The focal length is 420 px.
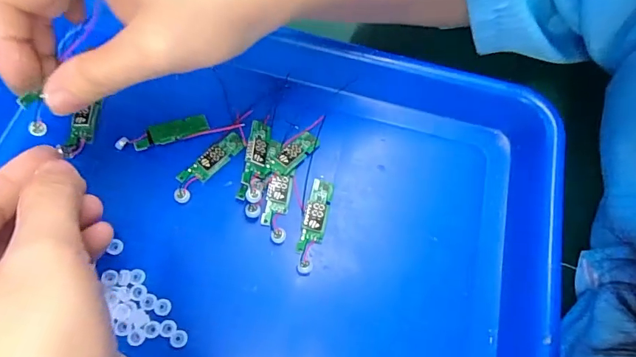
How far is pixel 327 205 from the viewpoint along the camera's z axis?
234mm

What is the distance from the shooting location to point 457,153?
0.851ft

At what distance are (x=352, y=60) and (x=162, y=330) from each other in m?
0.18

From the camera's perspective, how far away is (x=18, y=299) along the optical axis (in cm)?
11.8

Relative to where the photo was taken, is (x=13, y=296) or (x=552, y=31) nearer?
(x=13, y=296)

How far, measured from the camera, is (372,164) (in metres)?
0.25

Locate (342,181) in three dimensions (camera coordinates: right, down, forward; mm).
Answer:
(14, 2, 245)

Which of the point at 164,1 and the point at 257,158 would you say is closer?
the point at 164,1

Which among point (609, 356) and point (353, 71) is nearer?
point (609, 356)

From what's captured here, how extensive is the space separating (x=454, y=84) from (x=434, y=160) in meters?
0.05

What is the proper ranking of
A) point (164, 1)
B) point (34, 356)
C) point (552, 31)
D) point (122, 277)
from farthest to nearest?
point (552, 31) → point (122, 277) → point (164, 1) → point (34, 356)

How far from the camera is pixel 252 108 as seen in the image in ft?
0.84

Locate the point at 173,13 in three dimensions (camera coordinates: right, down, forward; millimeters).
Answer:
(-54, -62, 159)

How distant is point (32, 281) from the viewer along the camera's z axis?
0.12 meters

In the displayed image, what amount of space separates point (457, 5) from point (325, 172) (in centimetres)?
12.0

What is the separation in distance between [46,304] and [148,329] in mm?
93

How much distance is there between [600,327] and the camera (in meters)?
0.18

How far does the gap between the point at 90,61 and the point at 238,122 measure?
0.09 metres

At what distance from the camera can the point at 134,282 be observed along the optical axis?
0.21m

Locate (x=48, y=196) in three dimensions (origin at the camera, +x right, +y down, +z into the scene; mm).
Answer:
(-94, 6, 148)

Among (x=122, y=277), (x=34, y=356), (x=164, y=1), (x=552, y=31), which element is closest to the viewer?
(x=34, y=356)

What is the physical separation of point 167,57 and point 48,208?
0.234ft

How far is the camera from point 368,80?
0.860 ft
